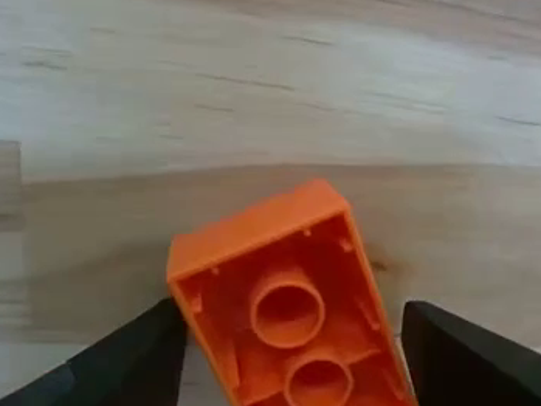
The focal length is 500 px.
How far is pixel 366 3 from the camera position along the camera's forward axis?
0.086 meters

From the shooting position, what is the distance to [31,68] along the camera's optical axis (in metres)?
0.083

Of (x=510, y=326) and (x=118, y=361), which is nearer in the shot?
(x=118, y=361)

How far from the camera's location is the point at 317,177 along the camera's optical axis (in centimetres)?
9.2

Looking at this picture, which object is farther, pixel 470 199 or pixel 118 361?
pixel 470 199

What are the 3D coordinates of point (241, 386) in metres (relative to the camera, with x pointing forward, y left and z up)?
(0.083, 0.005, -0.031)

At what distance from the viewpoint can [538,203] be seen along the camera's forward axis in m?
0.099

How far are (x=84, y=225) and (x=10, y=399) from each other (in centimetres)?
3.5

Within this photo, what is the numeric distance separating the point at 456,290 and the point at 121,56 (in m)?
0.077

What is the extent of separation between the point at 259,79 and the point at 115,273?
0.145ft

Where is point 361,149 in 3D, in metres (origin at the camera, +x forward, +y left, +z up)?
(0.092, -0.016, 0.010)

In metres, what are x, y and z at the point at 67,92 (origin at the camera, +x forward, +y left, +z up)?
(0.084, 0.034, 0.019)

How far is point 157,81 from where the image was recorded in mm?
85

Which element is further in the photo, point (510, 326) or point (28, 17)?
point (510, 326)

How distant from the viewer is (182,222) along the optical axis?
92mm

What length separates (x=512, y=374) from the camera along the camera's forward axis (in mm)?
71

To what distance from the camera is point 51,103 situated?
84 millimetres

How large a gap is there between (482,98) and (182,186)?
0.056 meters

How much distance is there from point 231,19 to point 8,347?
75 millimetres

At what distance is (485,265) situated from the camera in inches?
3.97

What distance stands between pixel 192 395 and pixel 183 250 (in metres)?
0.037
